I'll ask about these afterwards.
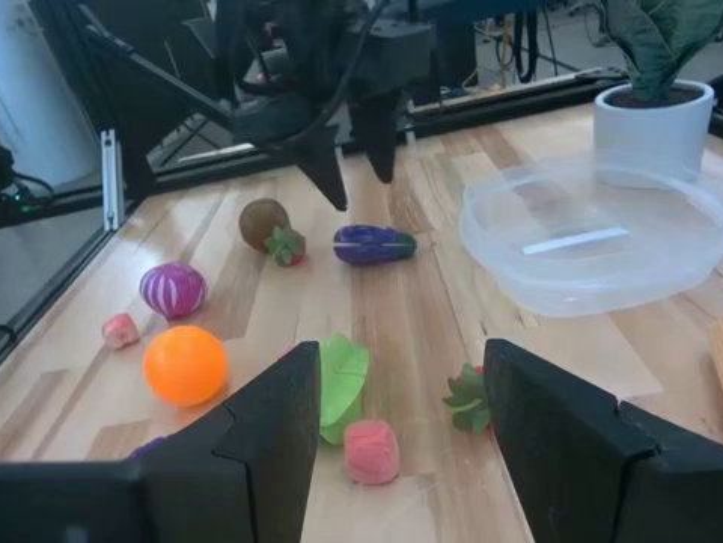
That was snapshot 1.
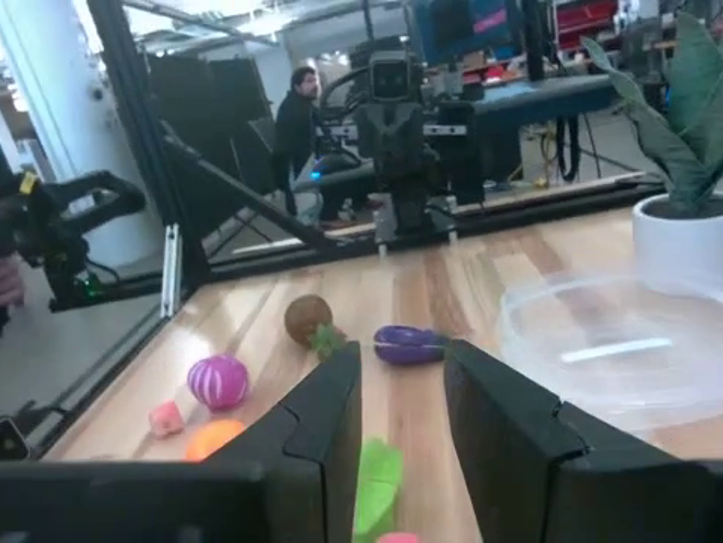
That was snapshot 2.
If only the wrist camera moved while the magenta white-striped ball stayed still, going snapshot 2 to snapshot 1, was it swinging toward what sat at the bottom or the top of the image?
The bottom.

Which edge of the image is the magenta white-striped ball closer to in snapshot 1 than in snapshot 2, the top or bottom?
Top.

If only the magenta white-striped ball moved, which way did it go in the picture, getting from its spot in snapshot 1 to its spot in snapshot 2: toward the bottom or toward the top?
Toward the bottom.

